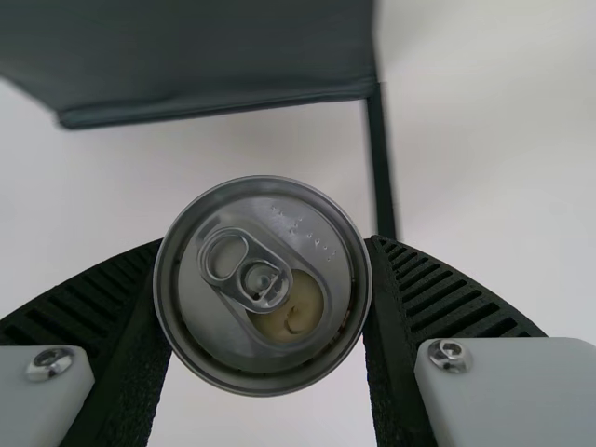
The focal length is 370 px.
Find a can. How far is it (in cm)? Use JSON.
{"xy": [262, 274], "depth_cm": 9.1}
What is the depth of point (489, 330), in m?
0.075
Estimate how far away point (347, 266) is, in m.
0.095
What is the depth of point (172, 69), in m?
0.275
